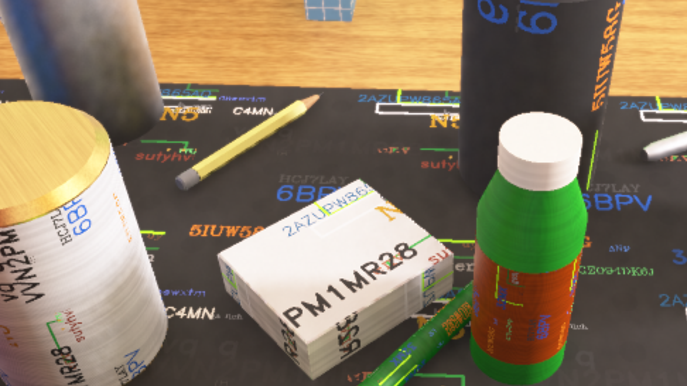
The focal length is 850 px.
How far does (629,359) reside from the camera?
0.372m

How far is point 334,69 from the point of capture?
86.53 inches

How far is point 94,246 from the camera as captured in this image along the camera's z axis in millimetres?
334

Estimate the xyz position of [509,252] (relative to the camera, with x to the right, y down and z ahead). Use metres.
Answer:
(0.063, 0.022, 0.316)

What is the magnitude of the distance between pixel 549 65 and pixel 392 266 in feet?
0.383

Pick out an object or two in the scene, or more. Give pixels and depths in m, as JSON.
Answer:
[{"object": "plug", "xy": [683, 142], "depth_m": 0.473}, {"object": "pencil", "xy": [243, 143], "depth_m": 0.500}, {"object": "marker", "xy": [390, 375], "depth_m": 0.361}, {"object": "bottle", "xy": [527, 250], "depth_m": 0.312}]

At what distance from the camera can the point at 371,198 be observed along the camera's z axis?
1.403ft

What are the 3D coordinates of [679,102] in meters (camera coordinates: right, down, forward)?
(0.210, -0.057, 0.518)

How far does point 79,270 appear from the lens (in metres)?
0.334

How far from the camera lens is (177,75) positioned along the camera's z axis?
2215 mm

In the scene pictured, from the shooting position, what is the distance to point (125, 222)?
1.149 ft

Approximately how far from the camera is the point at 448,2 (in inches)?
95.72
